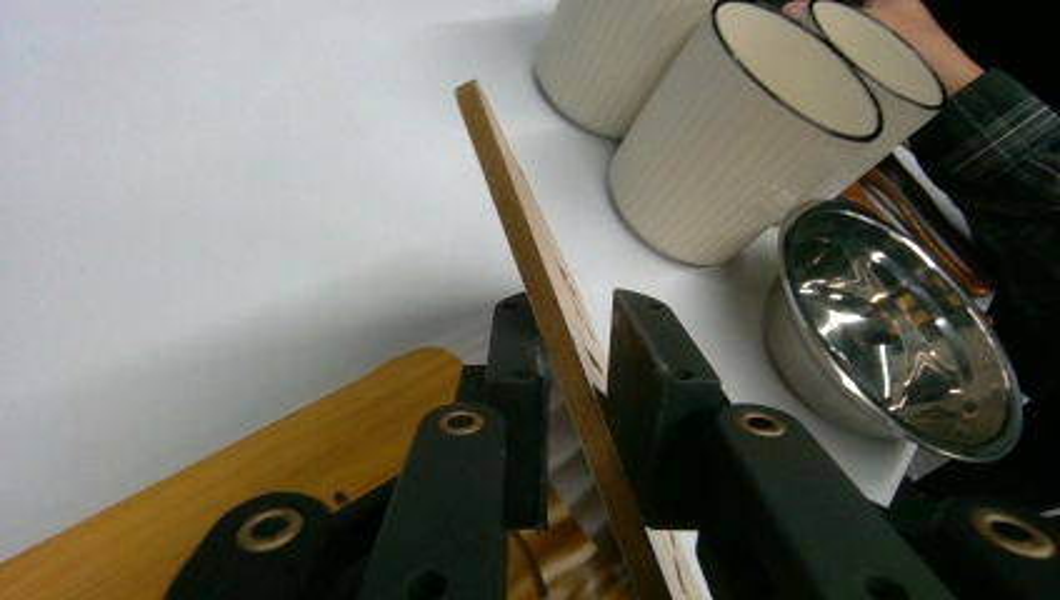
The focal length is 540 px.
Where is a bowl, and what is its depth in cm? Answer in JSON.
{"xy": [888, 356], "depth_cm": 28.7}
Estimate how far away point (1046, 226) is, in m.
0.329
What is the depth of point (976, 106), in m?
0.329
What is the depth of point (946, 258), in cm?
37.8
